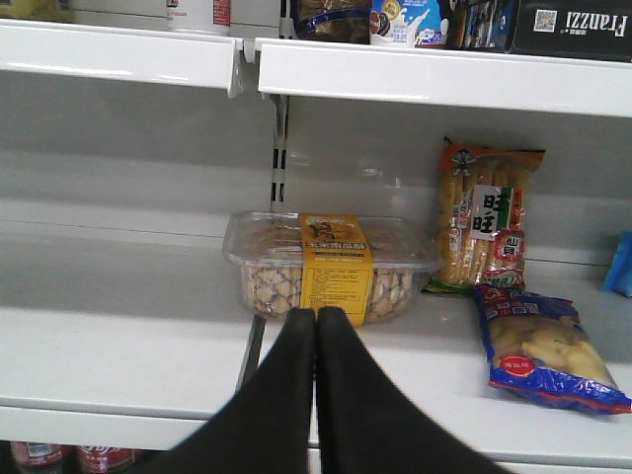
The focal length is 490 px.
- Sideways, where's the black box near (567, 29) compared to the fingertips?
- right: 16.1 cm
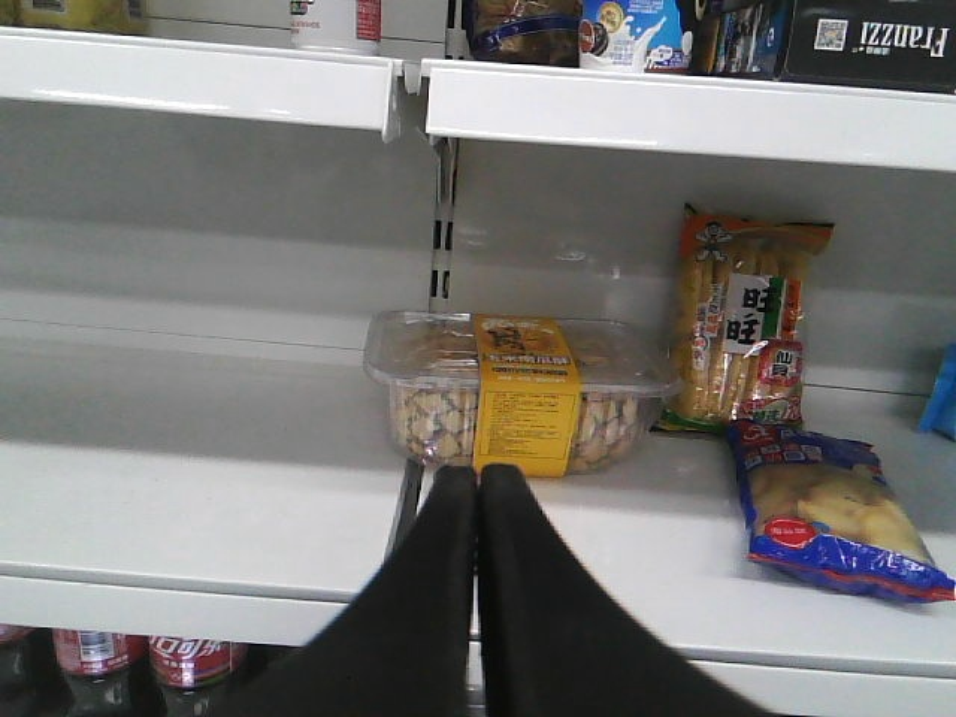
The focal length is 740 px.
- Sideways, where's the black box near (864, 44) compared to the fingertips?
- right: 17.4 cm
